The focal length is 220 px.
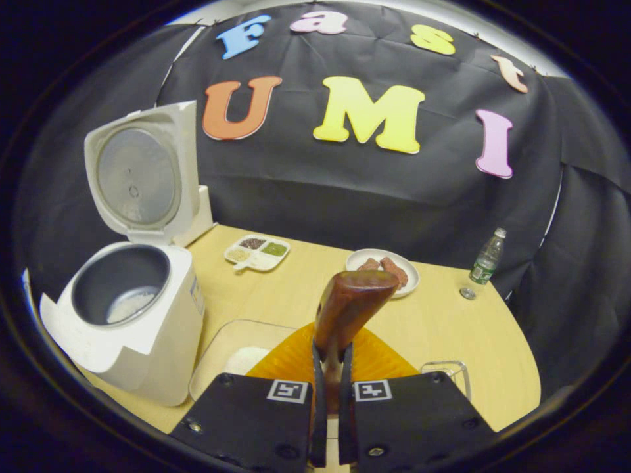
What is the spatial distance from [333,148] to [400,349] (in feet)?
2.19

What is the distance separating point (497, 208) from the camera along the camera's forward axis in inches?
23.26

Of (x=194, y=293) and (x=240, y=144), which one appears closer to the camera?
(x=194, y=293)

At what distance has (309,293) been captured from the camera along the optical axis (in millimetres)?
457

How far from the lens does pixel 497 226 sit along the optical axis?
61.5cm

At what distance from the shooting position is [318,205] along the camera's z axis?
0.72m

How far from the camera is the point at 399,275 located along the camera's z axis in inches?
20.60

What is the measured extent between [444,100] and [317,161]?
56.5 cm

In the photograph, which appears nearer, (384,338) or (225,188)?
(384,338)

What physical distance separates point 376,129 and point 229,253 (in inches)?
25.13

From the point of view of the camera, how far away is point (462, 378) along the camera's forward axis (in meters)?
0.22

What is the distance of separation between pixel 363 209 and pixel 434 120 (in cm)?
46.5

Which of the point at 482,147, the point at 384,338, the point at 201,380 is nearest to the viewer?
the point at 201,380

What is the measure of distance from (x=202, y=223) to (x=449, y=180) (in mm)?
865

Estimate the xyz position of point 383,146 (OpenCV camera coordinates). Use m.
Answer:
(0.221, -0.343, 0.618)

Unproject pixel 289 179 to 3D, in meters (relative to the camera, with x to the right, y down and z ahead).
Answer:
(-0.091, -0.223, 0.704)

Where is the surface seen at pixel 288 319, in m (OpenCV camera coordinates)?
(-0.053, 0.181, 0.378)

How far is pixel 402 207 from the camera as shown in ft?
2.22

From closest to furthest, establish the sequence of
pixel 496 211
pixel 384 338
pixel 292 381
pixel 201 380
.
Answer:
pixel 292 381 → pixel 201 380 → pixel 384 338 → pixel 496 211

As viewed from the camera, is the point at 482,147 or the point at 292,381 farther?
the point at 482,147

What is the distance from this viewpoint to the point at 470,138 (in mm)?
528

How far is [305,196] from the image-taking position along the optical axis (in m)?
0.72

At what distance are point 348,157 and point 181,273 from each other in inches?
24.11
